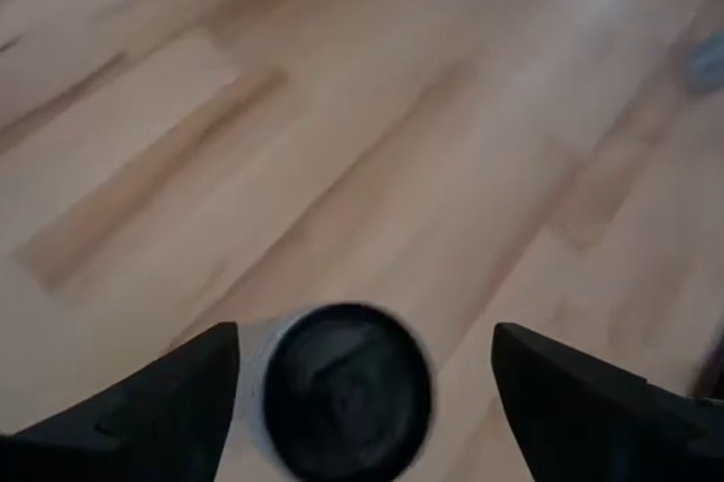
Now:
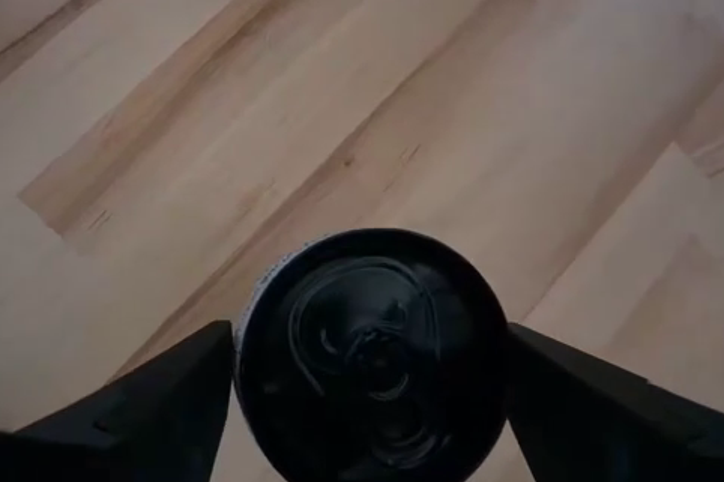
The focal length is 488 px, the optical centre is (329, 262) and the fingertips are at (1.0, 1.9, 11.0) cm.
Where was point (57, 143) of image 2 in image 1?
[51, 210]
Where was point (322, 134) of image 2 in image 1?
[280, 212]
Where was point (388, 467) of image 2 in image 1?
[356, 464]
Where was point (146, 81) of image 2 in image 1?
[132, 161]
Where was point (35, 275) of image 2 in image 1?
[23, 327]
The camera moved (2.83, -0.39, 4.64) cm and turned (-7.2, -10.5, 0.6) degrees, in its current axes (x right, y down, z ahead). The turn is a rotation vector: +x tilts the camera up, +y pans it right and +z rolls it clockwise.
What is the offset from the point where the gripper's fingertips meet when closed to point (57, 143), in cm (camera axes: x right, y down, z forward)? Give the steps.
Match in image 1: (51, 210)
Lens distortion: small
Corrected for the turn = (51, 210) rotated by (7.2, 10.5, -0.6) degrees = (154, 156)
Parallax in x = 154 - 57 = 97 px
Pixels from centre = 154 - 329 = -175 px
Depth = (focal length * move right - pixels from centre * move ahead) / parallax = (488 * 2.83 - (-175) * 4.64) / 97 = (1381.04 - (-812)) / 97 = 2193.04 / 97 = 22.6 cm
Right of the camera = (x - centre x) * depth / focal length = (57 - 329) * 22.6 / 488 = -12.6 cm
Down from the camera = (y - centre y) * depth / focal length = (143 - 262) * 22.6 / 488 = -5.5 cm
From the fingertips = (right, down, depth) - fingertips = (-12.6, -5.5, 22.6) - (1.0, 1.9, 11.0) = (-13.6, -7.4, 11.6) cm
Would closing now pinch that exact spot? no
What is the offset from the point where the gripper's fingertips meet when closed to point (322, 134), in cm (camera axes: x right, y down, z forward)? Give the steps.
Match in image 1: (280, 212)
Lens distortion: small
Corrected for the turn = (280, 212) rotated by (7.2, 10.5, -0.6) degrees = (369, 149)
Parallax in x = 369 - 322 = 47 px
Pixels from centre = 369 - 329 = 40 px
Depth = (focal length * move right - pixels from centre * move ahead) / parallax = (488 * 2.83 - 40 * 4.64) / 47 = (1381.04 - 185.6) / 47 = 1195.44 / 47 = 25.4 cm
Right of the camera = (x - centre x) * depth / focal length = (322 - 329) * 25.4 / 488 = -0.4 cm
Down from the camera = (y - centre y) * depth / focal length = (134 - 262) * 25.4 / 488 = -6.7 cm
From the fingertips = (right, down, depth) - fingertips = (-0.4, -6.7, 25.4) - (1.0, 1.9, 11.0) = (-1.4, -8.6, 14.4) cm
Would closing now pinch that exact spot? no
